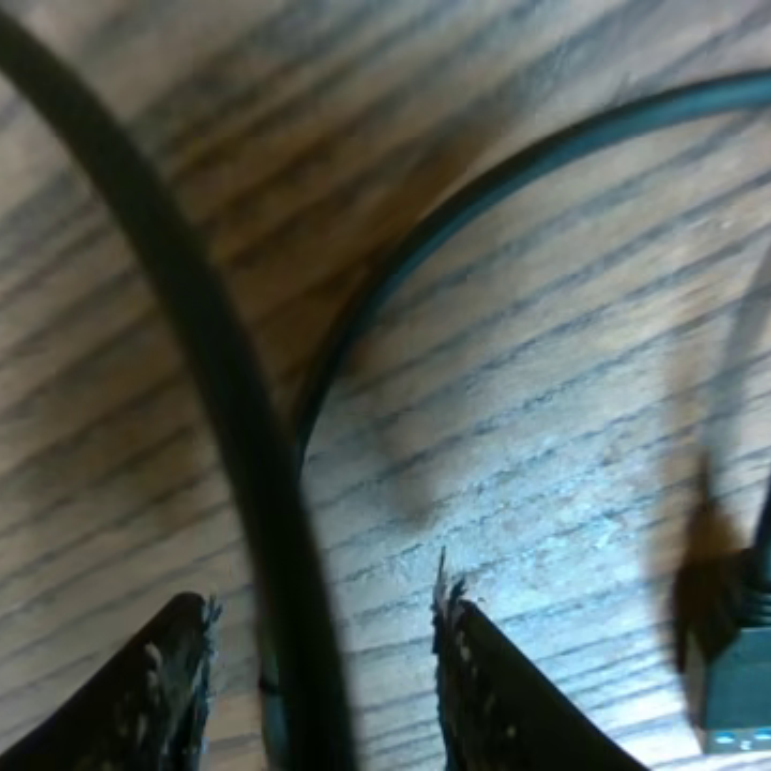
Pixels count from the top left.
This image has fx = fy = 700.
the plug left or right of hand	Right
